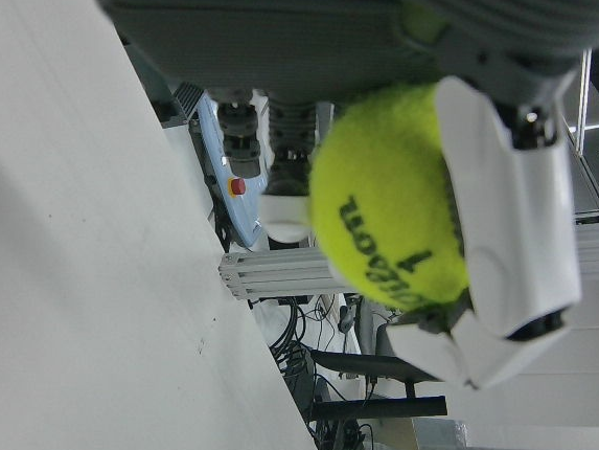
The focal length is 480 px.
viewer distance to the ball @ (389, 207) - 107 mm
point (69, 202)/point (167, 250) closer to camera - point (69, 202)
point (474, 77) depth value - 76 mm
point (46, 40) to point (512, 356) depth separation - 261 mm
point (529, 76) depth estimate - 70 mm
